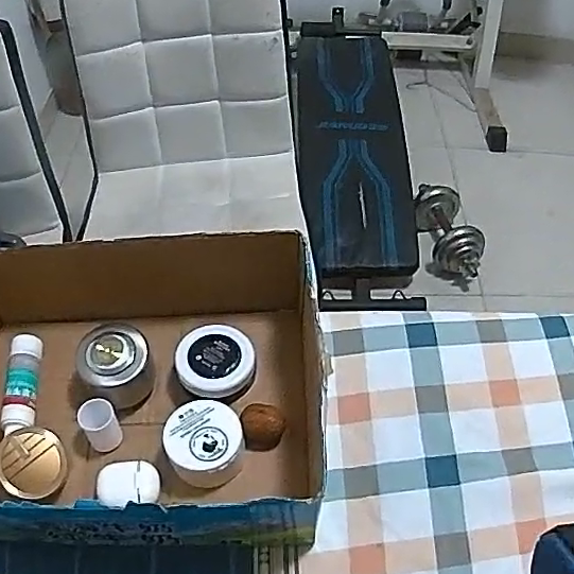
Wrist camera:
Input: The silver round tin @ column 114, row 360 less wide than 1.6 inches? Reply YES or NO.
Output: NO.
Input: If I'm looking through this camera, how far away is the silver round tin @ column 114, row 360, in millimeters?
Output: Approximately 549 millimeters.
